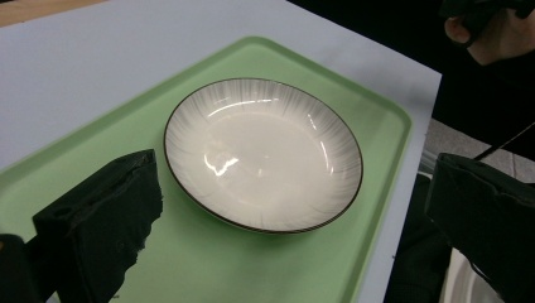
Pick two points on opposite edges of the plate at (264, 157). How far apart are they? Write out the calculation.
True span ≈ 17.6 cm
Edge pixels: (174, 111), (352, 200)
Span in pixels = √((352 − 174)² + (200 − 111)²) = 199 px
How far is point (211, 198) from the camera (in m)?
0.22
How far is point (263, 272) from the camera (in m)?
0.21
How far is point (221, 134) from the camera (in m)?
0.27
